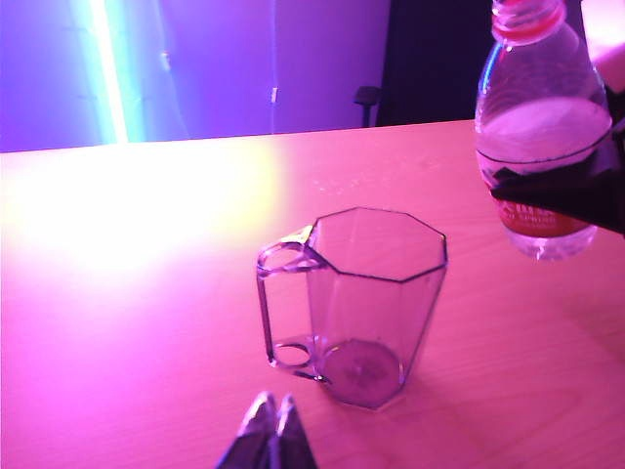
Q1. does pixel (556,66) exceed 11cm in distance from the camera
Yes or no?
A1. yes

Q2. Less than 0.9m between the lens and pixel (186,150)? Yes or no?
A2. yes

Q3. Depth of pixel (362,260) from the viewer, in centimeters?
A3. Roughly 29.2cm from the viewpoint.

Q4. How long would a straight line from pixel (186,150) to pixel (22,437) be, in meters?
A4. 0.469m

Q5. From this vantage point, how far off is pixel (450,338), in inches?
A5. That's 13.0in.

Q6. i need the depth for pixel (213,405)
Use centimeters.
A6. 27.0cm from the camera.

